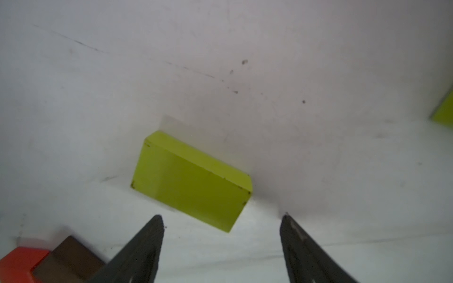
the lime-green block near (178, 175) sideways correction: 2 cm left
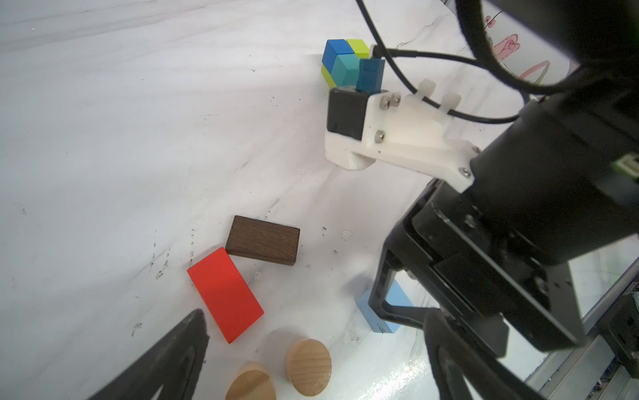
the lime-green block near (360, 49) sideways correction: 7 cm right
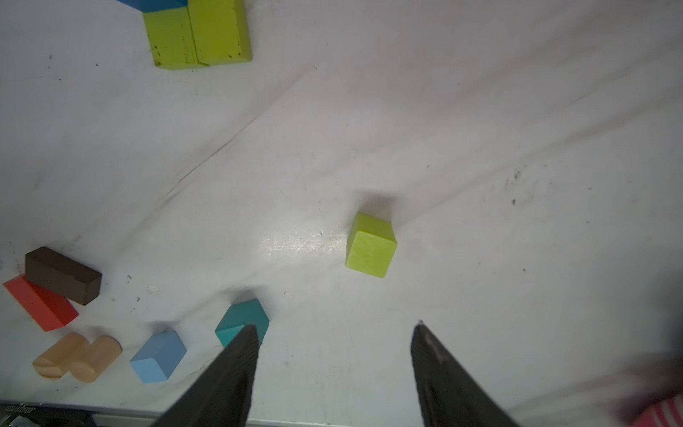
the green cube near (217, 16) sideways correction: 7 cm left
